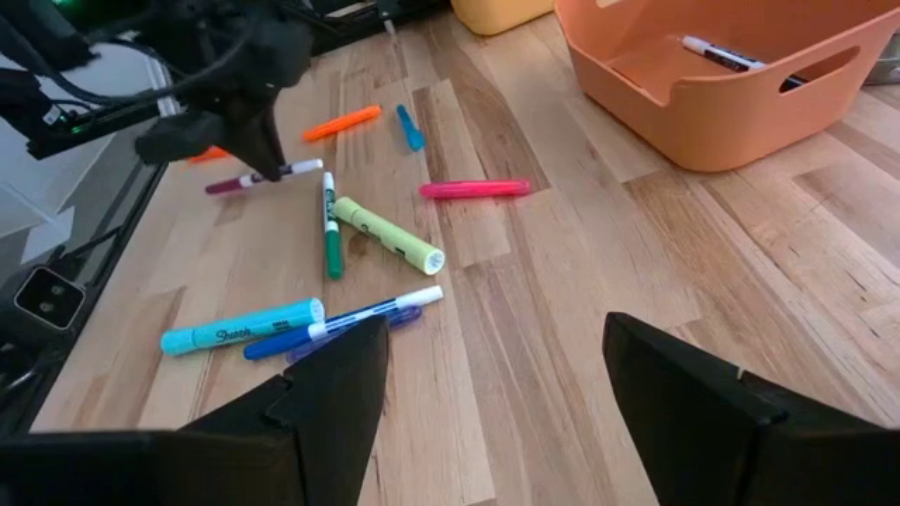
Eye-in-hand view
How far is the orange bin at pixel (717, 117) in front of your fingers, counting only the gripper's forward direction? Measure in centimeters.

Estimated 17.3 centimeters.

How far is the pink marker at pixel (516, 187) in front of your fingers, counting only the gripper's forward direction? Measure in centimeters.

Estimated 24.0 centimeters.

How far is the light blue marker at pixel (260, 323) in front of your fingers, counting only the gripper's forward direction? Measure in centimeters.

Estimated 17.5 centimeters.

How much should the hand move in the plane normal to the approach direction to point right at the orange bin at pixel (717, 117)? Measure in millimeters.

The alignment correction needed for the orange bin at pixel (717, 117) in gripper coordinates is 136 millimeters to the right and 38 millimeters up.

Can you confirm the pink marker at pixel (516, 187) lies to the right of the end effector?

yep

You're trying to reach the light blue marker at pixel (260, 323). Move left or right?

Easy: left.

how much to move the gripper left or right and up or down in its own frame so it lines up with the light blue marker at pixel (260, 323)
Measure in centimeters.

The gripper should go 14.5 centimeters to the left and 9.7 centimeters down.

